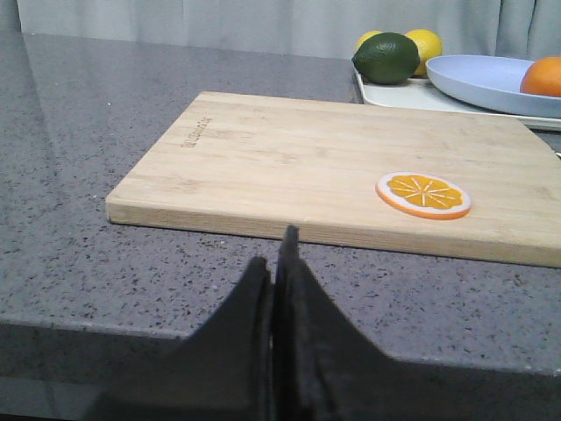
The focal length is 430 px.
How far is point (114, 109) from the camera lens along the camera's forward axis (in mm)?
444

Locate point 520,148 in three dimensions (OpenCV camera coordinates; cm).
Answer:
(20.4, -3.6, 37.1)

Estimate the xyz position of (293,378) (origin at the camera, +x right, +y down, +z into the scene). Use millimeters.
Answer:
(2, 34, 79)

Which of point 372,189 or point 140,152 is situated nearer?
point 372,189

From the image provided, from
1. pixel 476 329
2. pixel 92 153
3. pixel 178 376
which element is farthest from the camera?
pixel 92 153

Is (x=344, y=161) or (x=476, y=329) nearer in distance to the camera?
(x=476, y=329)

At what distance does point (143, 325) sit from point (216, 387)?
0.144 metres

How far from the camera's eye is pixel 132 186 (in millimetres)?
269

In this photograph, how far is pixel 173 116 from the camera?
439 mm

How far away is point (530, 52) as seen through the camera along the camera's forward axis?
2.380ft

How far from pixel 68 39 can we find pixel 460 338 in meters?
0.782

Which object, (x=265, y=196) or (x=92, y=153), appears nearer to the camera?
(x=265, y=196)

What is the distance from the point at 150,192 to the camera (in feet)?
0.865

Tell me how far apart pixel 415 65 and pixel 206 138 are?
358 mm

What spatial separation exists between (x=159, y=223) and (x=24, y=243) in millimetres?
72

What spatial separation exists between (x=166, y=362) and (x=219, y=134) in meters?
0.299

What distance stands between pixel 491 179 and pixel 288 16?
52.1 cm

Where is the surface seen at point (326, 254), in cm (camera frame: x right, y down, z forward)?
(2.6, 3.6, 24.5)

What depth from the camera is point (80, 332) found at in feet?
0.622

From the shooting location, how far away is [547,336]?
0.660 feet

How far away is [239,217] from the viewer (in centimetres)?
25.1

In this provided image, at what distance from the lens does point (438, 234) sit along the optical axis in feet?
0.805

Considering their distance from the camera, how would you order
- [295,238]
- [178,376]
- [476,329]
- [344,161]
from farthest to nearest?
[344,161] → [476,329] → [295,238] → [178,376]
